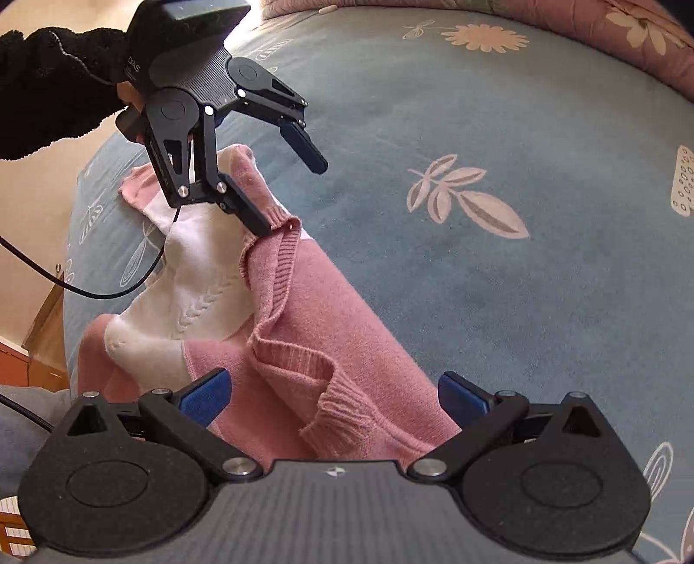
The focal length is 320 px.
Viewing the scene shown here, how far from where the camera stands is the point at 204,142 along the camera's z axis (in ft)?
0.614

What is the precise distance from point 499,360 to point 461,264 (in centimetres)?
7.9

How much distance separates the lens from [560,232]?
208 mm

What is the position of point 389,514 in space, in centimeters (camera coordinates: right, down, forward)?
(0.9, 3.5, 4.3)

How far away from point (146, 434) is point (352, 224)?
246 millimetres

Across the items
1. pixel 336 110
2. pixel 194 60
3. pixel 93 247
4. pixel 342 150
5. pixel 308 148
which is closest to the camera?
pixel 194 60

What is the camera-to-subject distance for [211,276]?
318 mm

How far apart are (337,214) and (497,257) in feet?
0.494

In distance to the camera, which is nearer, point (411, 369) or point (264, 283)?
point (411, 369)

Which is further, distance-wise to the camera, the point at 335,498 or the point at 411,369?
the point at 411,369

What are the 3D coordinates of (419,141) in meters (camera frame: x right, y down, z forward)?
(0.087, -0.165, 0.304)

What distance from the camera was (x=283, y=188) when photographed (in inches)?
13.63

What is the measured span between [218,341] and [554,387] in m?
0.271

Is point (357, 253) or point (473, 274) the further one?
point (357, 253)

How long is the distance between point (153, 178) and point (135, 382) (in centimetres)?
40.2

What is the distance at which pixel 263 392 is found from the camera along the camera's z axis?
8.79 inches

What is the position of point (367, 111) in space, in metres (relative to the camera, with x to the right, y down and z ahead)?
(0.039, -0.235, 0.358)

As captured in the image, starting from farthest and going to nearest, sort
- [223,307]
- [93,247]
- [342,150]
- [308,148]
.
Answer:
1. [93,247]
2. [342,150]
3. [223,307]
4. [308,148]

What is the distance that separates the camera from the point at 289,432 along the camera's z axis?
20.7 cm

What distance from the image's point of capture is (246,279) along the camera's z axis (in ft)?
0.876

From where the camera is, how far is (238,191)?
20.7 centimetres

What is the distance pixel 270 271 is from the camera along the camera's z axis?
24.0 cm
